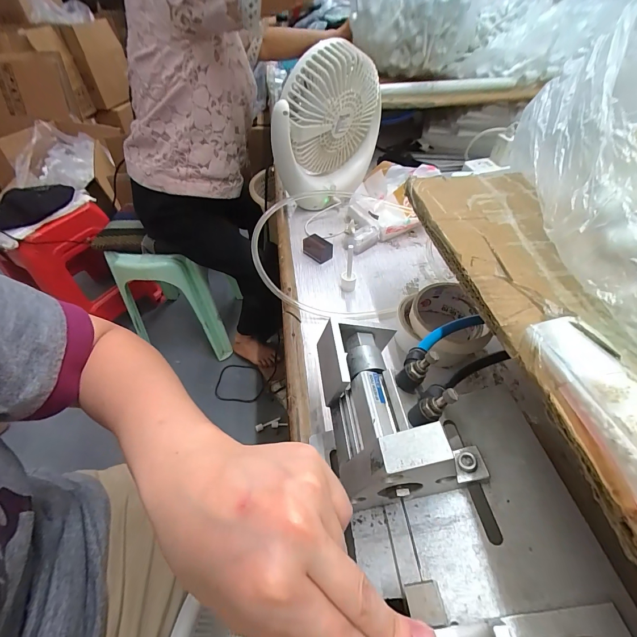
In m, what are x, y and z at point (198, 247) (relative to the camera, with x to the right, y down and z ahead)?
(-0.333, -0.196, 0.897)

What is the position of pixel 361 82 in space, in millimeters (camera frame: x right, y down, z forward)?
(63, -345, 472)

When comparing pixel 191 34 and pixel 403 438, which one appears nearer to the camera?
pixel 403 438

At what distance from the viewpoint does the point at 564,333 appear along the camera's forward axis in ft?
0.53

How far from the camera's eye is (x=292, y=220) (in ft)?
1.79

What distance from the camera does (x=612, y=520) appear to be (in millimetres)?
120

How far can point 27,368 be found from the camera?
0.707 ft

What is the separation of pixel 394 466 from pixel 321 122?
0.46m

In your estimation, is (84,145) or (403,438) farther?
(84,145)

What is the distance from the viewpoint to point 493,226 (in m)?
0.26

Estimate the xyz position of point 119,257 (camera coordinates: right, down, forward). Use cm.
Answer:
(-58.8, -18.0, 95.6)

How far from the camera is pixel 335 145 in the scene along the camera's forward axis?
0.50 m

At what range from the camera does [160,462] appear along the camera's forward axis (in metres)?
0.17

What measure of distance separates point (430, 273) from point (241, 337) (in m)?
0.84

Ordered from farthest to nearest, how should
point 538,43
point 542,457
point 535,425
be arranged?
point 538,43
point 535,425
point 542,457

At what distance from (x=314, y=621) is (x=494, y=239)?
0.25m

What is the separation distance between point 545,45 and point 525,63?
70 mm

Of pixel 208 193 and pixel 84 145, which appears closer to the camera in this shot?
pixel 208 193

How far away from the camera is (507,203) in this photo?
0.926ft

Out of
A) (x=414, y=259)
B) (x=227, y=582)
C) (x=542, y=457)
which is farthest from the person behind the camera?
(x=414, y=259)

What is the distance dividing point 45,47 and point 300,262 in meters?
2.64

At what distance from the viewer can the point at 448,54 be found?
609 mm

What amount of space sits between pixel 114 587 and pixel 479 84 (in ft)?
2.83
